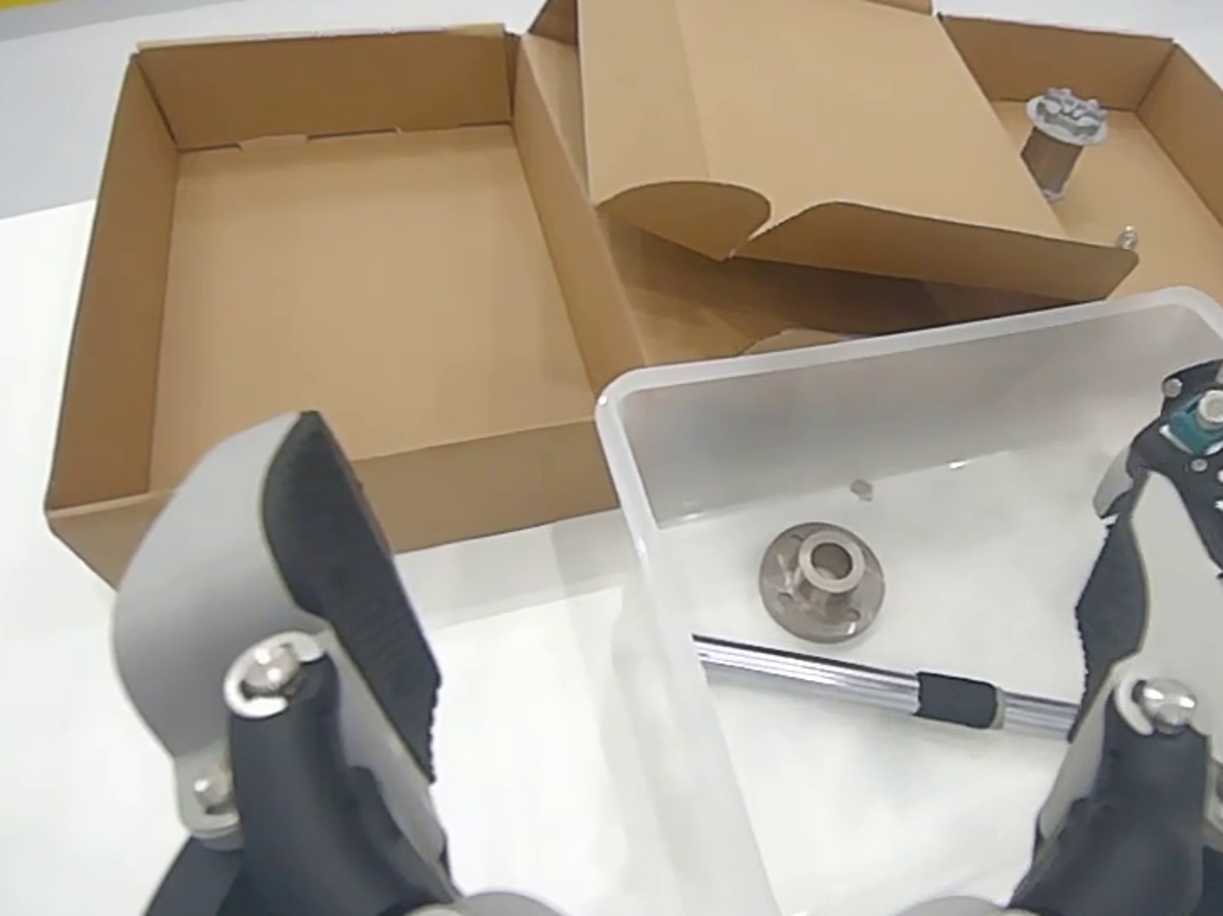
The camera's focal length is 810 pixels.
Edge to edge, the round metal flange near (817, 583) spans 5.8 cm.
